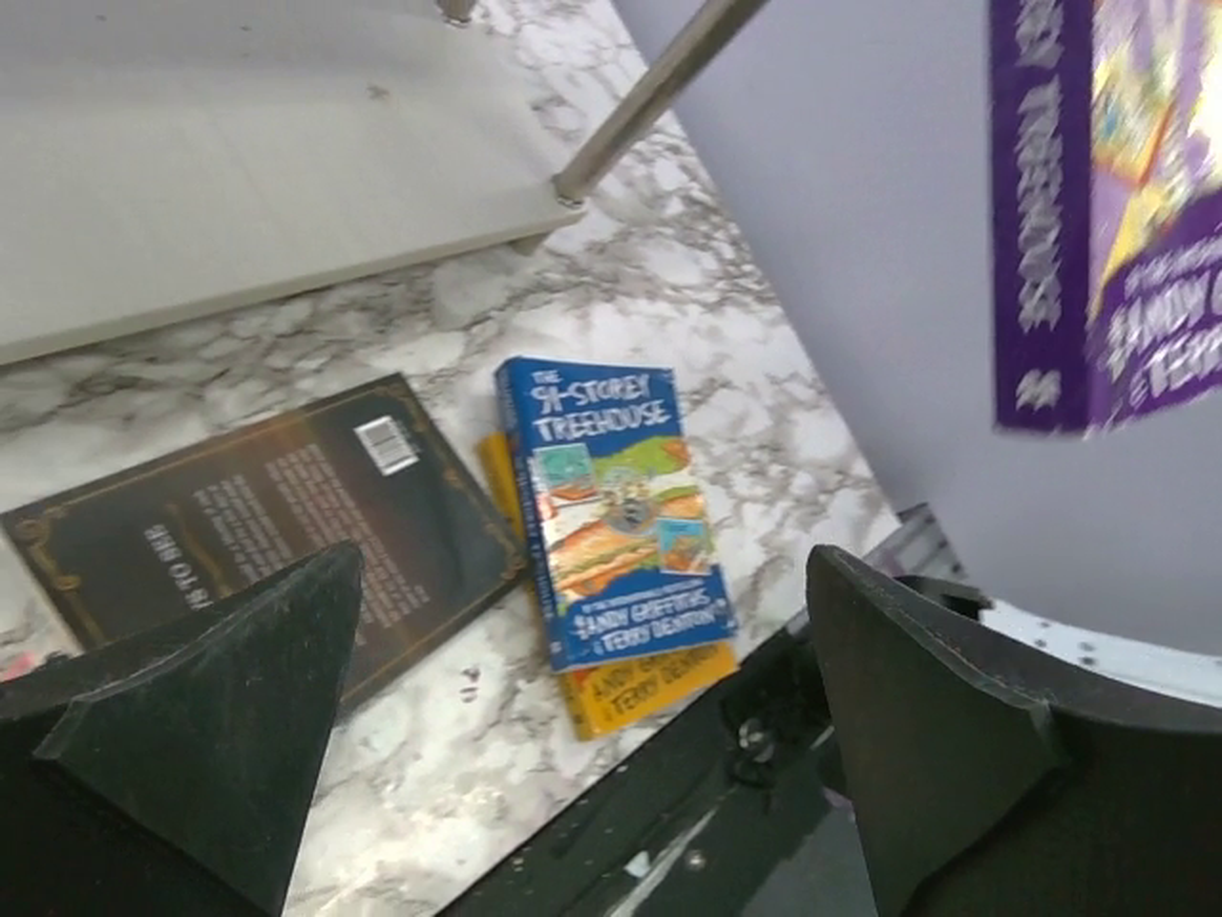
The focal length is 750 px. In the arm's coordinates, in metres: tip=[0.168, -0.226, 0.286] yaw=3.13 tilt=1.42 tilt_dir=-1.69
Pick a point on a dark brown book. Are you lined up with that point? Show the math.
Dark brown book: at (184, 530)
Where the gripper would land, going straight down: (249, 748)
Offset right in the image ≈ -0.055 m
Offset up in the image ≈ 0.082 m
Image right, in the arm's axes = (cos(yaw), sin(yaw)) = (cos(3.13), sin(3.13)) = (-1.000, 0.012)
Image up, in the arm's axes = (-sin(yaw), cos(yaw)) = (-0.012, -1.000)
Move = offset right × image right + offset up × image up = -0.055 × (-1.000, 0.012) + 0.082 × (-0.012, -1.000) = (0.054, -0.083) m
Target = tip + move = (0.168, -0.226) + (0.054, -0.083) = (0.222, -0.309) m
Distance to move = √(0.054² + (-0.083)²) = 0.099 m
Lined up (within 0.02 m)? 0.099 ≥ 0.02, so no
